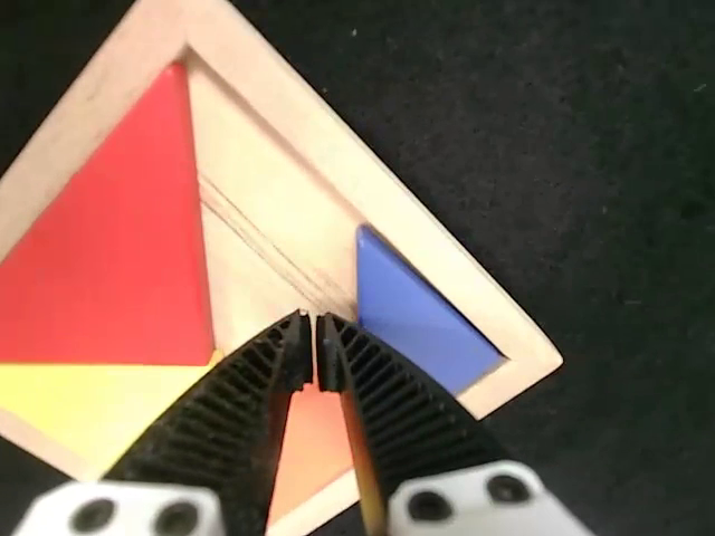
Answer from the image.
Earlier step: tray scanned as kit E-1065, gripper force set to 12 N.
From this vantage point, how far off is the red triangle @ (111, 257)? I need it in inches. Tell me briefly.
From where the picture was taken, the red triangle @ (111, 257) is about 5 inches away.
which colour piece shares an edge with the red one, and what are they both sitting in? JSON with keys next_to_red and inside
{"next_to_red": "yellow piece", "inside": "wooden tray"}
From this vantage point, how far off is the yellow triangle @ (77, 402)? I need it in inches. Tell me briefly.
The camera is separated from the yellow triangle @ (77, 402) by 6 inches.
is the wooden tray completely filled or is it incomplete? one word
incomplete
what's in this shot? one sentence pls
A black ribbed gripper is over a light wooden tray holding red, yellow, orange and blue flat puzzle pieces, all on a dark surface.
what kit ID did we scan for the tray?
The tray was scanned as kit E-1065.
